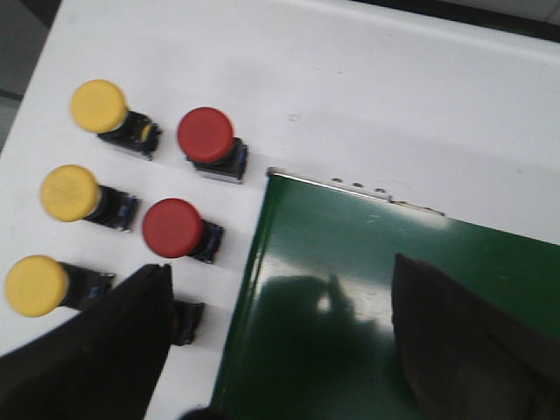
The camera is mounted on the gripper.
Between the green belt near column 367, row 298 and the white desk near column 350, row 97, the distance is 175 millimetres.
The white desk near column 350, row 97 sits 359 millimetres from the camera.
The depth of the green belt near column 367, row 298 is 257 millimetres.
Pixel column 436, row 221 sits 264 millimetres from the camera.
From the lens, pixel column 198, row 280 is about 334 millimetres away.
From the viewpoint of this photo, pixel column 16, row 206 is 357 millimetres away.
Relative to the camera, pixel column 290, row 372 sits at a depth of 251 millimetres.
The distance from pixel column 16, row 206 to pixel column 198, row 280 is 165 millimetres.
